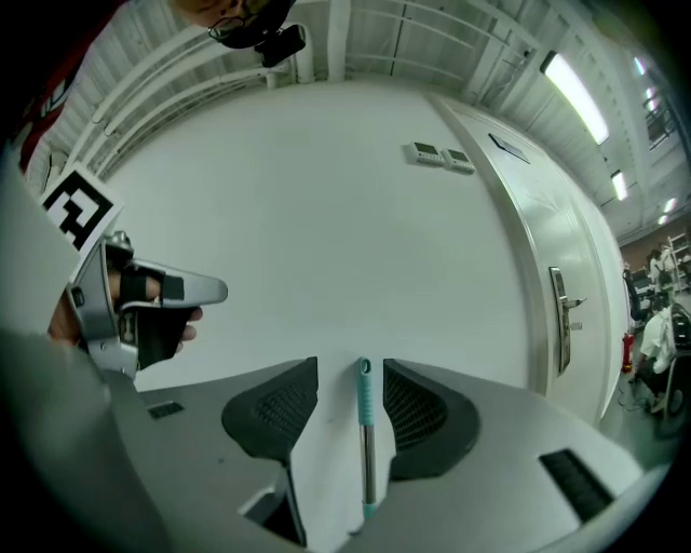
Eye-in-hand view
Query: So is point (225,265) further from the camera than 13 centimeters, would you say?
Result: Yes
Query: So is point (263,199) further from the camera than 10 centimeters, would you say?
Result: Yes
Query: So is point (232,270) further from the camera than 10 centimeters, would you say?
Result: Yes
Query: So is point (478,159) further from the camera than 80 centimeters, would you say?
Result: No
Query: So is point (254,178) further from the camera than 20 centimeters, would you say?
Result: Yes
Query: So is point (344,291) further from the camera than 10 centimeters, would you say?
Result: Yes
